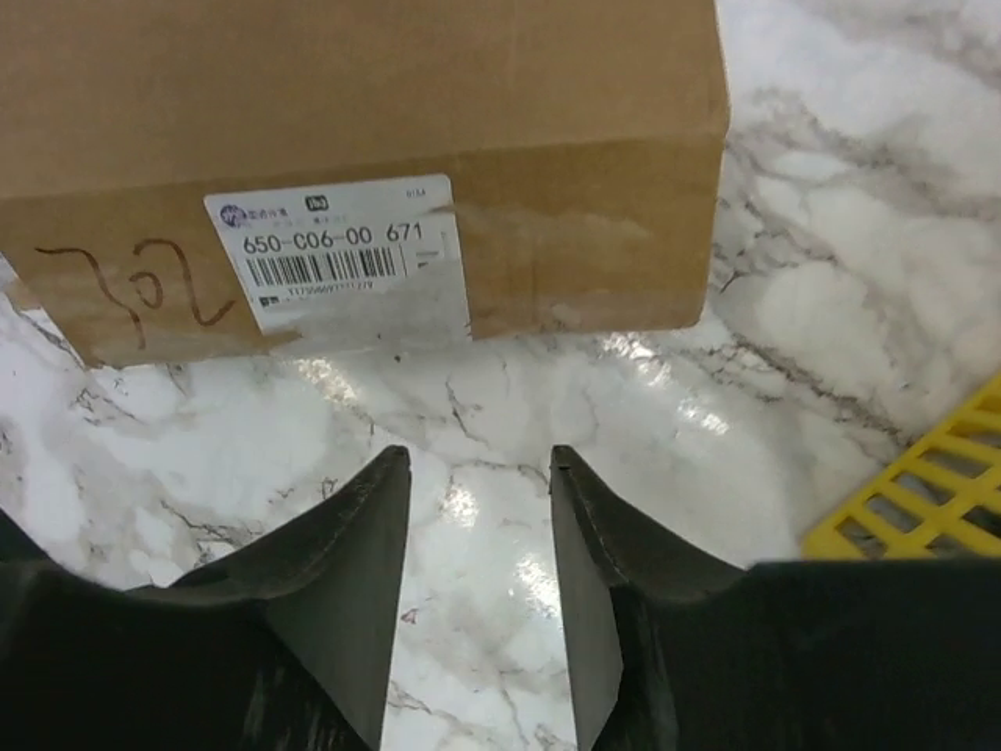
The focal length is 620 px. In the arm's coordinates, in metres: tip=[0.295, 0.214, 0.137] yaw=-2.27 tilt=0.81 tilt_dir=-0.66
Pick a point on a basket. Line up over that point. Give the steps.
Basket: pixel (932, 504)
Where the gripper would land: (502, 404)
Gap right in the picture ≈ 0.157 m
Gap up in the picture ≈ -0.033 m
Picture right, in the arm's axes = (cos(yaw), sin(yaw)) = (cos(-2.27), sin(-2.27)) = (-0.644, -0.765)
Picture up, in the arm's axes = (-sin(yaw), cos(yaw)) = (0.765, -0.644)
Move = gap right * picture right + gap up * picture up = 0.157 * (-0.644, -0.765) + (-0.033) * (0.765, -0.644) = (-0.126, -0.099) m
Target = tip + move = (0.295, 0.214) + (-0.126, -0.099) = (0.169, 0.115) m
Distance to move = sqrt((-0.126)^2 + (-0.099)^2) = 0.160 m
Lined up before moving (within 0.02 m)? 0.160 >= 0.02, so no
